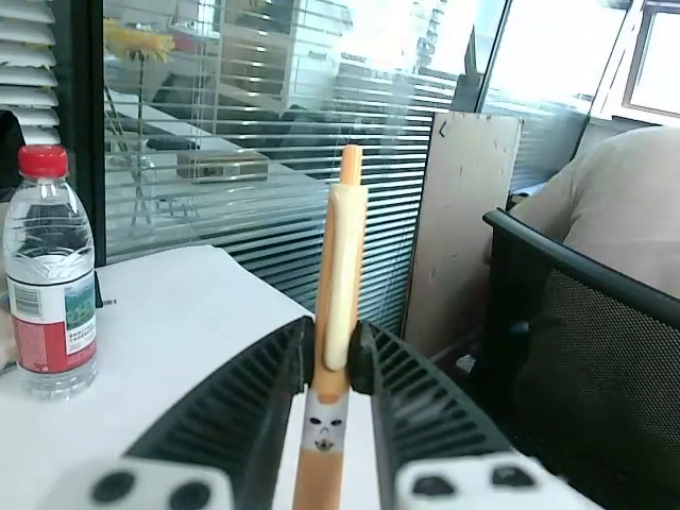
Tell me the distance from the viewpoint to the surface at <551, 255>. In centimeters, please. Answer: 52.7 cm
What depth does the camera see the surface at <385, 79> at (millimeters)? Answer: 1005 mm
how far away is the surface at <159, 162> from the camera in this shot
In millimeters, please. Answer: 743 mm
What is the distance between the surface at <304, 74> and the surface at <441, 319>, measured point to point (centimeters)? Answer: 72.3 cm
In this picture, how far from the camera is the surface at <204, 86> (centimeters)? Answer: 74.8 cm
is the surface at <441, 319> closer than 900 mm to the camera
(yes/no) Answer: no
